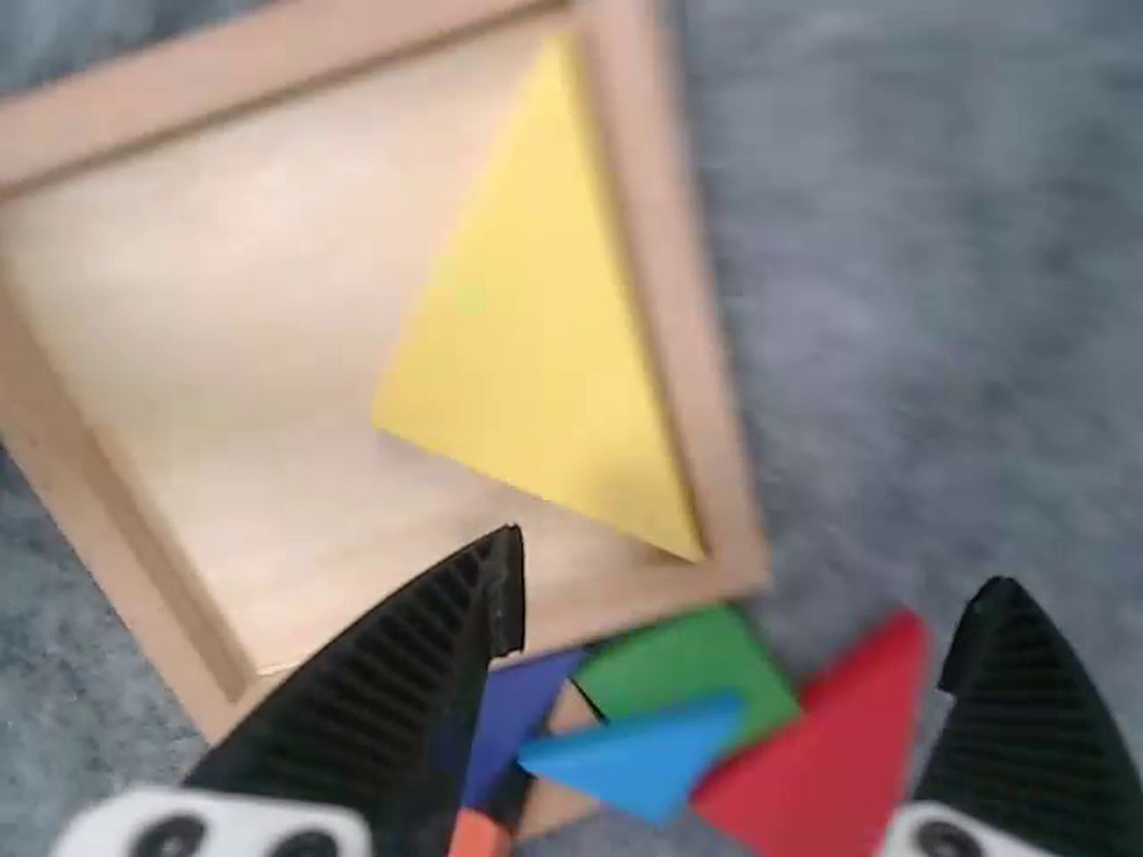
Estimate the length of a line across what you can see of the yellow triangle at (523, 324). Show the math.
Physical size ≈ 4.6 cm
Endpoints: (389, 359), (631, 297)
Size in pixels = √((631 − 389)² + (359 − 297)²) = 250 px
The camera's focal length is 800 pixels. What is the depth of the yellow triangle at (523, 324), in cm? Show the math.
Depth = focal length × physical size ÷ size in pixels = 800 × 4.6 ÷ 250 = 14.7 cm
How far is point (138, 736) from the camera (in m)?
0.18
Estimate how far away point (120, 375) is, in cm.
14.8
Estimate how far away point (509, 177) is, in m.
0.14
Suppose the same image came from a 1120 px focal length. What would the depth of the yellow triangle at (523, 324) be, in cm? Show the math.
Depth = focal length × physical size ÷ size in pixels = 1120 × 4.6 ÷ 250 = 20.6 cm
